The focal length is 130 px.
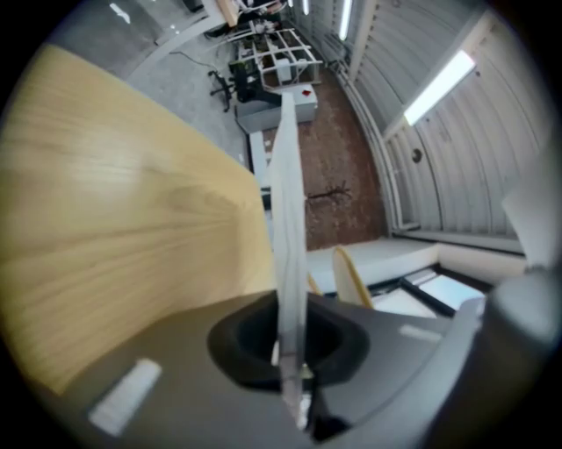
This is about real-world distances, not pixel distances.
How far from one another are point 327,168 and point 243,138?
64.61 inches

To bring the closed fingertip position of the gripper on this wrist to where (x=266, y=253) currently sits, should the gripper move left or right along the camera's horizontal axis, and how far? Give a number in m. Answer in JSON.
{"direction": "left", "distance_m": 0.047}

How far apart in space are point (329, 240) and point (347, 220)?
1.542 feet

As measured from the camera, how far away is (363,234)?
6.957 feet

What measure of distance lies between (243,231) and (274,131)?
2.759 m

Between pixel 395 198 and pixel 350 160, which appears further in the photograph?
pixel 350 160

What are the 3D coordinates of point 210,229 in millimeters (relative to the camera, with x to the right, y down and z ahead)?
(-80, 6, 136)

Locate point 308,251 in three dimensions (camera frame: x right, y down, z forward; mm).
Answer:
(458, 476, 2244)

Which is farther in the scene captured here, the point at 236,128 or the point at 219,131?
the point at 236,128

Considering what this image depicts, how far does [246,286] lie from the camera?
7.25 inches

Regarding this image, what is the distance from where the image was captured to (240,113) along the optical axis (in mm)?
1818

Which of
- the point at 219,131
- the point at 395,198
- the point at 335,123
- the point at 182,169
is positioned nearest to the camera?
the point at 182,169

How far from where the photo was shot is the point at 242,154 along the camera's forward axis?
2.071 metres

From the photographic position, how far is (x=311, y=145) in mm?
2214

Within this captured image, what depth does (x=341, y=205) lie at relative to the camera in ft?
7.137

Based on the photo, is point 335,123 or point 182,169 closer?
point 182,169

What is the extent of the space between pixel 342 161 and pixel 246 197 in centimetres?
247.2

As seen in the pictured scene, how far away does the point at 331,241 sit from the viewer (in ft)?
7.198

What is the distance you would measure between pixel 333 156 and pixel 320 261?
186.7cm

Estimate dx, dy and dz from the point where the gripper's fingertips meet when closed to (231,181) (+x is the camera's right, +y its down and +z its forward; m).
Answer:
(-0.093, -0.124, 0.096)

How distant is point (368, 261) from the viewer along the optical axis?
1.234 metres

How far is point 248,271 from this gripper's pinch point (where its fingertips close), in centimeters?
11.7

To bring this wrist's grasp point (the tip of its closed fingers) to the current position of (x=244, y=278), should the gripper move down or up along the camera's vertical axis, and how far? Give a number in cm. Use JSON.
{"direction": "down", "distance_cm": 2.9}

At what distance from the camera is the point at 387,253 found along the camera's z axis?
4.335ft

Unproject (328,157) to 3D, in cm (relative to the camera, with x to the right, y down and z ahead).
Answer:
(84.7, -121.8, 218.5)

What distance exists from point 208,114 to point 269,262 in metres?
1.812

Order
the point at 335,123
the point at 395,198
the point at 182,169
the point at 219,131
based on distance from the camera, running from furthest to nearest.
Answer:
the point at 335,123, the point at 395,198, the point at 219,131, the point at 182,169
